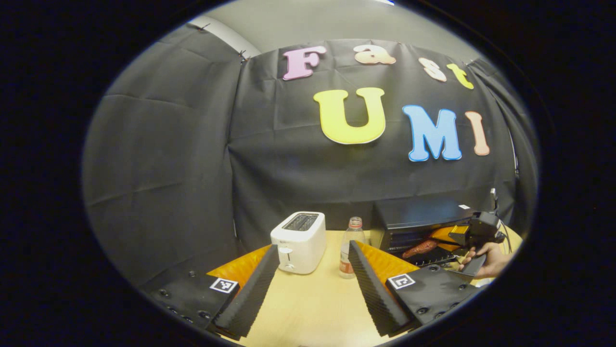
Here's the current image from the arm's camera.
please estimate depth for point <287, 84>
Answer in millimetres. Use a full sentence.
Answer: Point <287, 84> sits 740 millimetres from the camera.
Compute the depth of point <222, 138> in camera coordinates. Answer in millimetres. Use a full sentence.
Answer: The distance from the camera to point <222, 138> is 704 millimetres.
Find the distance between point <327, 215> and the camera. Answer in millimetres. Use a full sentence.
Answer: In this image, the depth of point <327, 215> is roughly 742 millimetres.
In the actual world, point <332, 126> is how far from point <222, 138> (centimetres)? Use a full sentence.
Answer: Point <222, 138> lies at a distance from point <332, 126> of about 57.4 centimetres.
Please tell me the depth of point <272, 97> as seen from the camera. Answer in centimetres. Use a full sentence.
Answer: Point <272, 97> is at a depth of 76.1 centimetres.
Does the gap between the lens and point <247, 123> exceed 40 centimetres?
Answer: Yes.
